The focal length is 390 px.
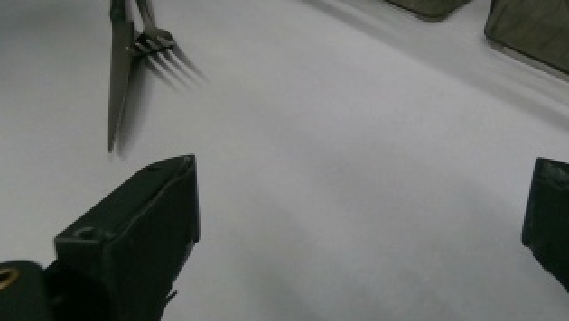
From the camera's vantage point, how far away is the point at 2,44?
270 mm

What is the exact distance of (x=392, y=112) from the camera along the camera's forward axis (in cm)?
17.6

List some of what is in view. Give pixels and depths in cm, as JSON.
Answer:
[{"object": "knife", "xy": [120, 64], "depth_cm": 22.5}]

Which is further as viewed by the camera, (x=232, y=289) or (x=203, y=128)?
(x=203, y=128)

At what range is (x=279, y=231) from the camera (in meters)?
0.15

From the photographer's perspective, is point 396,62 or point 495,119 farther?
point 396,62

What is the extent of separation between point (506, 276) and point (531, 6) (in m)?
0.12

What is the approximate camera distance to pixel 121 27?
250 millimetres

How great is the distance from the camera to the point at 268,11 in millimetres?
247

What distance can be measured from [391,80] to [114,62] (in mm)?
154

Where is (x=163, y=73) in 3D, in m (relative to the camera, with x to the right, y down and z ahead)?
(-0.066, -0.049, 0.222)

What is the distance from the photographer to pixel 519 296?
11.8cm

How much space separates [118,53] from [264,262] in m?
0.16

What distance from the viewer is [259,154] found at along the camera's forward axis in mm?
173

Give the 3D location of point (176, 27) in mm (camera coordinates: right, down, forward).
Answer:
(-67, -84, 250)

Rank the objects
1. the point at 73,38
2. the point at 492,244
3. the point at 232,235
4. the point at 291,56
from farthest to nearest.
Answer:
the point at 73,38 → the point at 291,56 → the point at 232,235 → the point at 492,244

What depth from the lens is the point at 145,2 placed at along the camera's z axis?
27.4cm
